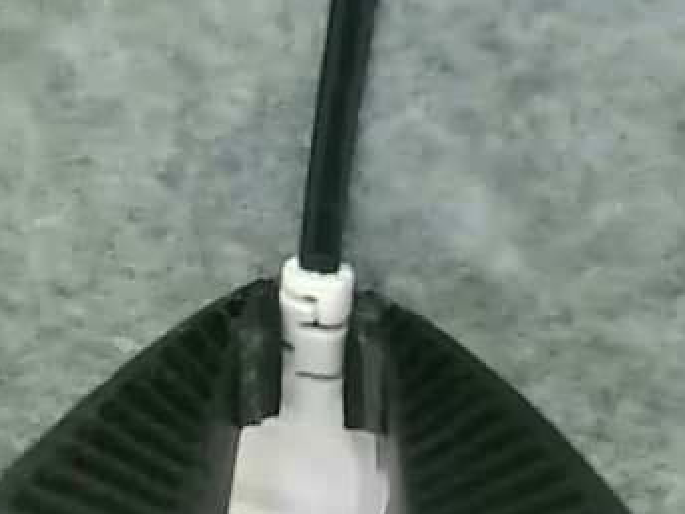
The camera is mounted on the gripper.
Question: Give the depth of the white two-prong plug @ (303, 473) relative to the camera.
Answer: Maybe 5 inches.

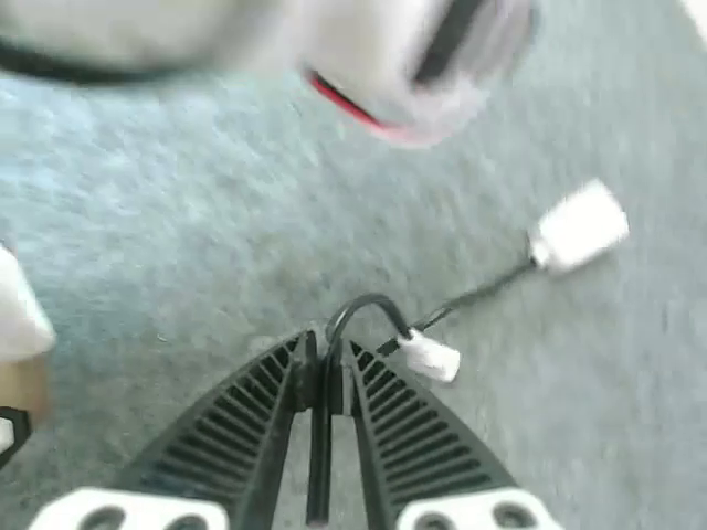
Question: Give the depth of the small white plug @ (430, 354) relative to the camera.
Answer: Maybe 10 inches.

